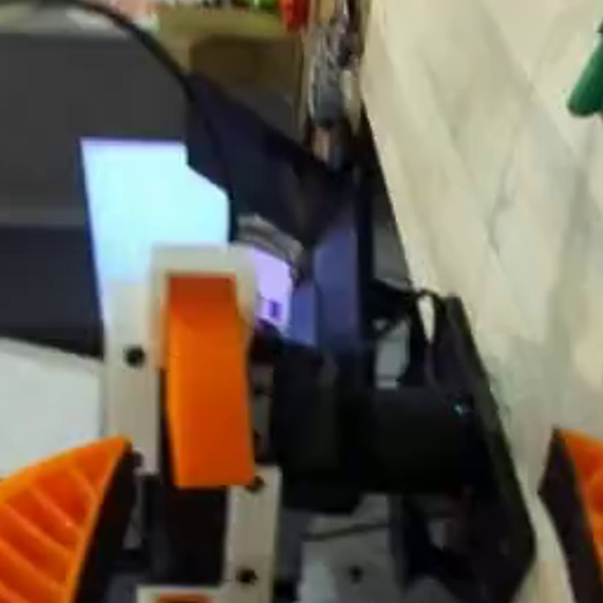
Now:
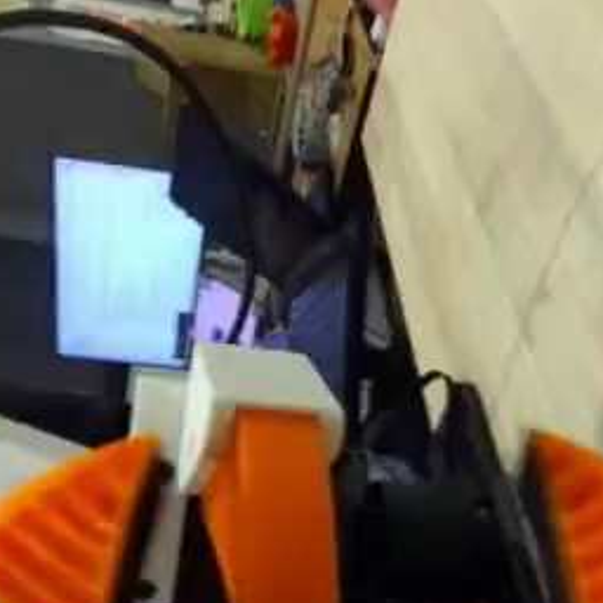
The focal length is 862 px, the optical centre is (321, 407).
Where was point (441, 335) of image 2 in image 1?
[430, 255]
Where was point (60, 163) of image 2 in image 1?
[86, 144]
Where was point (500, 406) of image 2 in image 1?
[478, 312]
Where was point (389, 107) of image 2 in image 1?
[378, 51]
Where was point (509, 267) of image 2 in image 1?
[477, 183]
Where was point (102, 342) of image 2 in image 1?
hidden
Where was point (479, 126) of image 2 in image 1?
[448, 55]
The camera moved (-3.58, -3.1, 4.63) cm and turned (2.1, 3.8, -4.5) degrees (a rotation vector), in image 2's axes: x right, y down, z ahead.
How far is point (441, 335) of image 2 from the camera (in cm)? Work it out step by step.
Same point in image 1: (430, 255)
Lens distortion: small
Corrected for the turn = (430, 255) rotated by (-2.1, -3.8, 4.5) degrees = (382, 295)
Disparity in x = 382 - 441 = -59 px
Pixels from centre = 382 - 321 = 61 px
Depth = (focal length * move right - pixels from centre * move ahead) / disparity = (862 * (-3.58) - 61 * 4.63) / (-59) = (-3085.96 - 282.43) / (-59) = -3368.39 / (-59) = 57.1 cm
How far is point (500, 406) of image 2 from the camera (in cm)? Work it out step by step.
Same point in image 1: (478, 312)
Lens distortion: small
Corrected for the turn = (478, 312) rotated by (-2.1, -3.8, 4.5) degrees = (425, 355)
Disparity in x = 425 - 500 = -75 px
Pixels from centre = 425 - 321 = 104 px
Depth = (focal length * move right - pixels from centre * move ahead) / disparity = (862 * (-3.58) - 104 * 4.63) / (-75) = (-3085.96 - 481.52) / (-75) = -3567.48 / (-75) = 47.6 cm
